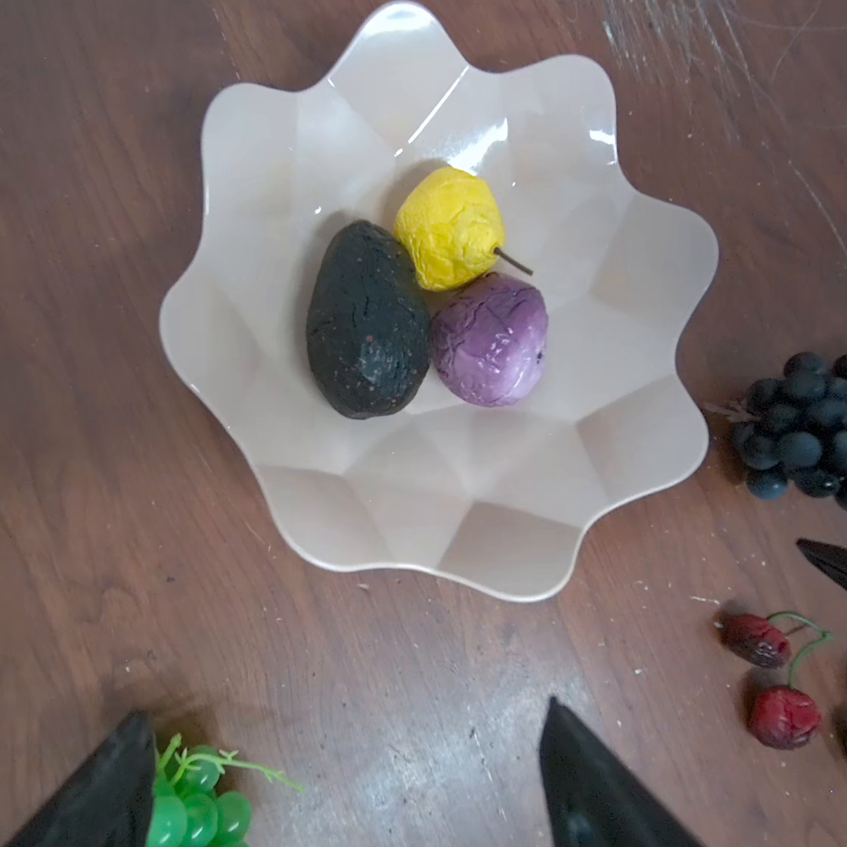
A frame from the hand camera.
are my fingertips left of the yellow lemon-like fruit near (451, 228)? (yes/no)
Answer: yes
In the wrist camera's frame, what's the left/right, up/down and forward/back translation from the dark avocado near (365, 320) to the pale pink fruit bowl near (422, 504)? (in millimeters) Count left and down and forward as positive.
Answer: (-28, 77, 23)
Should the gripper go down or up in the frame to narrow its gap to the purple fruit near (490, 339)?
Answer: up
State whether the purple fruit near (490, 339) appears to the right or left of the fingertips in the image.
Answer: right
To get the yellow lemon-like fruit near (451, 228) to the pale pink fruit bowl near (422, 504), which way does it have to go in the frame: down or up?
Answer: down
